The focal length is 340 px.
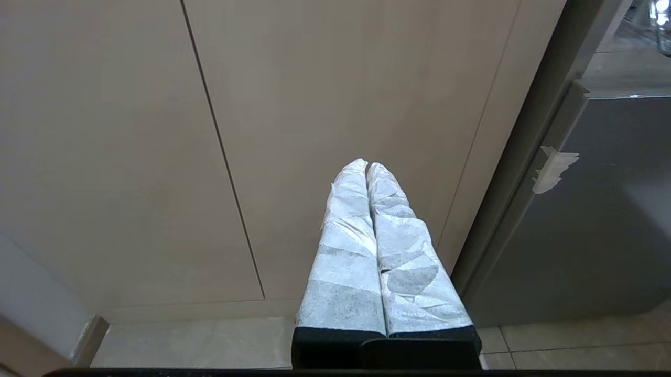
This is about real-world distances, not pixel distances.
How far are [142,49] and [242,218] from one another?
36.8 cm

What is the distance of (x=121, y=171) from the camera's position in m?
0.609

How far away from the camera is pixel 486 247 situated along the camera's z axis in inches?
30.97

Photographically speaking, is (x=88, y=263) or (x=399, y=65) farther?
(x=88, y=263)

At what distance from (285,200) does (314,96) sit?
9.45 inches

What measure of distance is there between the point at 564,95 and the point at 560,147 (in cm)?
8.4

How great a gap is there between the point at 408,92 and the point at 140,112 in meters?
0.423

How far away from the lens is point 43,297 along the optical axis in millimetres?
802

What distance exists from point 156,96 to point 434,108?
1.444ft

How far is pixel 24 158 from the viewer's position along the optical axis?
0.573 metres

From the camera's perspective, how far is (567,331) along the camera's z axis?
101.1cm

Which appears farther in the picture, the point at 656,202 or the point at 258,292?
the point at 258,292

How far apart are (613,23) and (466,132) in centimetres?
24.6

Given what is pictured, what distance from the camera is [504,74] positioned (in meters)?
0.536

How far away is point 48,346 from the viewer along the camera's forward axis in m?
0.806

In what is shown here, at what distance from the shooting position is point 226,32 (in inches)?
18.09

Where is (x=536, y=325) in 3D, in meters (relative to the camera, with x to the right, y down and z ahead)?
(0.609, 0.405, 1.025)

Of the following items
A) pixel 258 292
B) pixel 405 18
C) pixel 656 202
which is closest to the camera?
pixel 405 18

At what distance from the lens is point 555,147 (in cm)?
54.9

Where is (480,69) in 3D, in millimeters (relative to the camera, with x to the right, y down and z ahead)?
(226, -191, 529)

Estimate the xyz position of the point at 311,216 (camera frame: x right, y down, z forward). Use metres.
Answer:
(-0.051, 0.052, 0.735)

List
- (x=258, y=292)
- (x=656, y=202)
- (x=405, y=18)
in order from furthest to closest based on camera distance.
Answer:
1. (x=258, y=292)
2. (x=656, y=202)
3. (x=405, y=18)

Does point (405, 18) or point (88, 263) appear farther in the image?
point (88, 263)
